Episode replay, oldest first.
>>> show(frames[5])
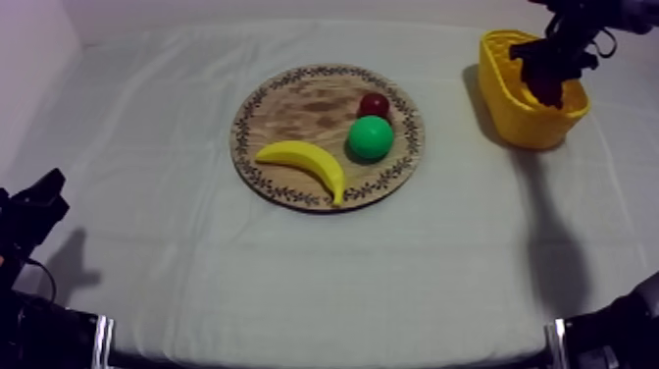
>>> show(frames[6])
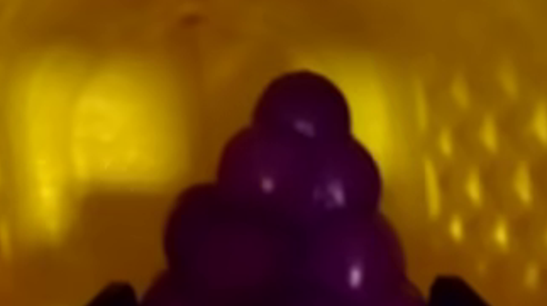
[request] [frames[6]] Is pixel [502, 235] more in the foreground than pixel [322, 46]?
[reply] Yes
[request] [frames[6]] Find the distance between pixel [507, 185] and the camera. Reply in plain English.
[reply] The picture puts pixel [507, 185] at a depth of 17.3 cm.
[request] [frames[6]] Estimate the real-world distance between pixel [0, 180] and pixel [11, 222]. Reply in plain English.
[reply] Pixel [0, 180] and pixel [11, 222] are 1.4 cm apart.
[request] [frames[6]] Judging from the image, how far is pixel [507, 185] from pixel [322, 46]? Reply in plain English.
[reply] Measured in 3D, the distance from pixel [507, 185] to pixel [322, 46] is 7.9 cm.
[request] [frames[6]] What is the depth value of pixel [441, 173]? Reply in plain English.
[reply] Looking through the camera, pixel [441, 173] is about 20.4 cm away.
